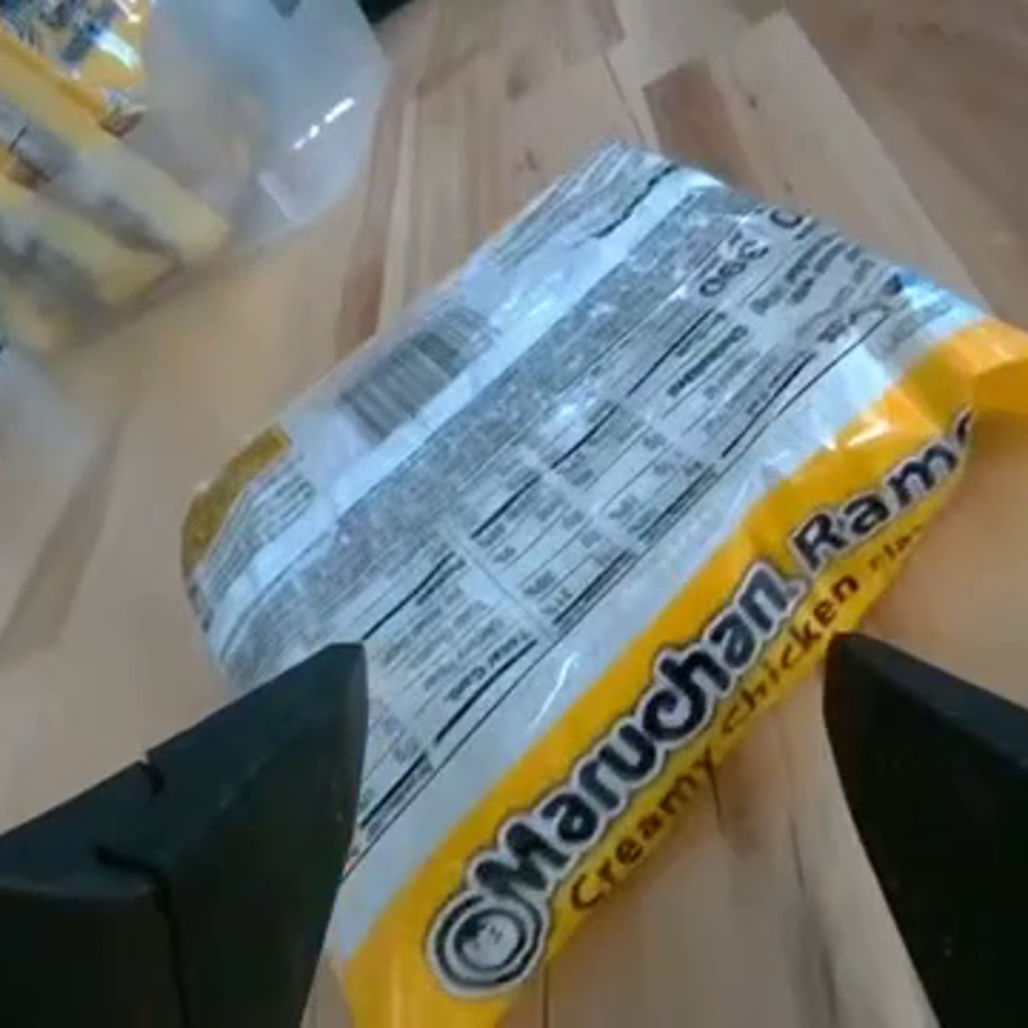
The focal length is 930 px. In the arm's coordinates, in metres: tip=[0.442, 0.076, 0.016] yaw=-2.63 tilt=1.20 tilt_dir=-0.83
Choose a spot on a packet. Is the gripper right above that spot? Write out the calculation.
Packet: pixel (583, 543)
Where the gripper would land: (629, 707)
Gap right in the image ≈ -0.002 m
Gap up in the image ≈ 0.023 m
Image right, in the arm's axes = (cos(yaw), sin(yaw)) = (cos(-2.63), sin(-2.63)) = (-0.872, -0.490)
Image up, in the arm's axes = (-sin(yaw), cos(yaw)) = (0.490, -0.872)
Move = gap right * image right + gap up * image up = -0.002 * (-0.872, -0.490) + 0.023 * (0.490, -0.872) = (0.013, -0.019) m
New position = tip + move = (0.442, 0.076) + (0.013, -0.019) = (0.455, 0.057) m
Length of the move = sqrt(0.013^2 + (-0.019)^2) = 0.023 m
Lined up (within 0.02 m)? 0.023 >= 0.02, so no
